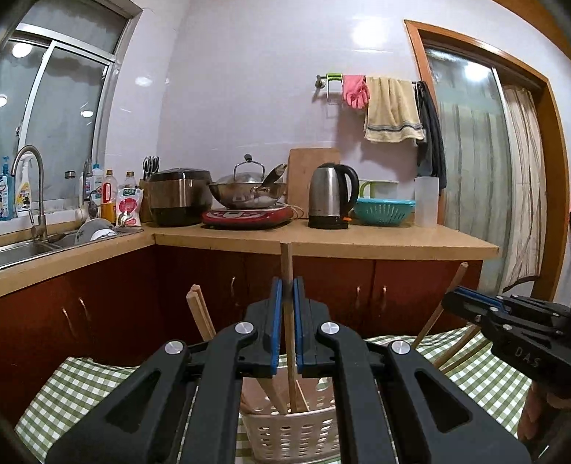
How far off is the spot at pixel (139,359) from whoever took this picture, in cm? Answer in JSON.
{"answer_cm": 56.4}
Which is the more faraway one, the spot at pixel (144,286) or the spot at pixel (274,416)? Answer in JSON.
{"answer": "spot at pixel (144,286)"}
Looking at this photo, is the spot at pixel (202,244) farther from the camera than the spot at pixel (305,207)? Answer in JSON.
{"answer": false}
Is the spot at pixel (110,139) less than 60 cm out from the lens? Answer in JSON.
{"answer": false}
Where along the depth axis is the spot at pixel (299,182), counting from the camera, in cm? Answer in JSON.
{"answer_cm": 107.7}
Straight-line distance, the spot at pixel (110,139) to the spot at pixel (299,182), in cm? Answer in JSON.
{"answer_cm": 111.3}
How far is it from the spot at pixel (144,286) over to the spot at pixel (139,359), in cm? Answer in JSON.
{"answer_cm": 26.5}
The spot at pixel (274,416) from the spot at pixel (305,207), distance, in cm? Answer in JSON.
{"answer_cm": 97.6}
